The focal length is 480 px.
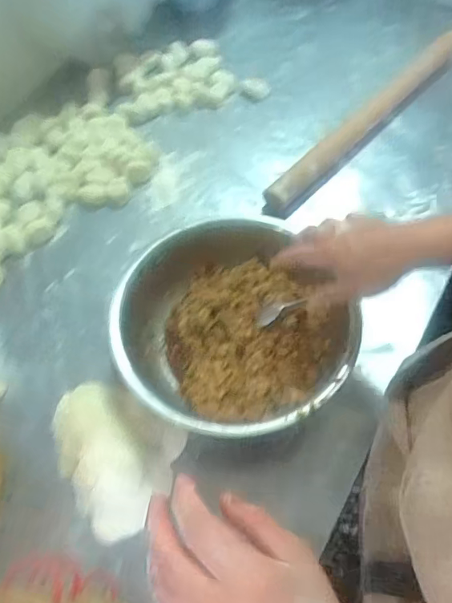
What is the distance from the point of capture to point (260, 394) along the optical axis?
0.541m

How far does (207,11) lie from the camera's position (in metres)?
0.973

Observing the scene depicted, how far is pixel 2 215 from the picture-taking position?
0.720 m

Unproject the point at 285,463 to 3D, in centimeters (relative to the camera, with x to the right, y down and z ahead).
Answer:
(7.9, 21.3, 63.9)

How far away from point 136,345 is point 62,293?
0.174 meters

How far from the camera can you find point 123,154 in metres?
0.770

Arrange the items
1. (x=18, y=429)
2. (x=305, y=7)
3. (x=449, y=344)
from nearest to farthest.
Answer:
(x=449, y=344) < (x=18, y=429) < (x=305, y=7)

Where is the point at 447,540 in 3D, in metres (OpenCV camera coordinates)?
(0.102, 0.110, 0.223)

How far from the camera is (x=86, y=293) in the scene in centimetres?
67.0

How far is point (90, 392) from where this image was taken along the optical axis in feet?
1.852

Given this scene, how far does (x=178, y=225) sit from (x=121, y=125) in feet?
0.727

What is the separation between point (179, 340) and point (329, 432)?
9.40 inches

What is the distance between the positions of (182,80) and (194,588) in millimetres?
824

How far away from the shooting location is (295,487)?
0.638 meters

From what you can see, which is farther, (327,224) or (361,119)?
(361,119)

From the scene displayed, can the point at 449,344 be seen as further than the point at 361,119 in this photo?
No

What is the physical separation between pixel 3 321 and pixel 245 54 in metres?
0.670

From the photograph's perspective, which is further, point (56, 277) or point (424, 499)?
point (56, 277)

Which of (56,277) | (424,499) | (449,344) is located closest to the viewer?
(424,499)

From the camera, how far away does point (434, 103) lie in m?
0.818

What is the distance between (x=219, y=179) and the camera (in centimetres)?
75.8

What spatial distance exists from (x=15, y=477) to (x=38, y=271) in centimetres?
28.1

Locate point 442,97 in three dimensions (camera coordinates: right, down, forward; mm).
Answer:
(370, -348, 827)
